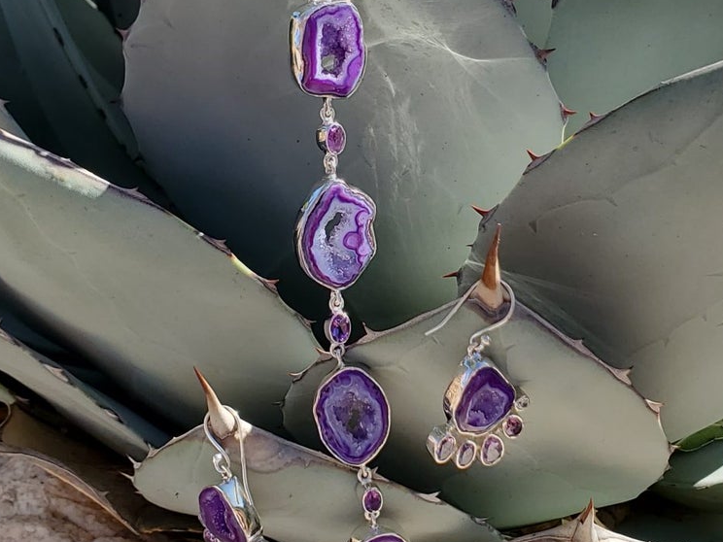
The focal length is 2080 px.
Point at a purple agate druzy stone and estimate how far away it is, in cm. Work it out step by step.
Location: (336, 234)
Edges: (330, 287), (339, 181)
Size in the image = √((339 − 330)² + (287 − 181)²) = 106 px
Real size ≈ 2.3 cm
Distance from the camera = focal length × real size / size in the image = 2080 × 2.3 / 106 = 45.1 cm
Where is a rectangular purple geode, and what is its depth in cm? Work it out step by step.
Location: (328, 49)
Edges: (327, 1), (329, 96)
Size in the image = √((329 − 327)² + (96 − 1)²) = 95 px
Real size ≈ 2.0 cm
Distance from the camera = focal length × real size / size in the image = 2080 × 2.0 / 95 = 43.8 cm
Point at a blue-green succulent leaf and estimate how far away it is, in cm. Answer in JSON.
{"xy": [402, 99], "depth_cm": 45.0}
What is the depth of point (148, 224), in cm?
43.5
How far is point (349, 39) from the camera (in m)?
0.43
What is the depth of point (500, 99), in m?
0.45
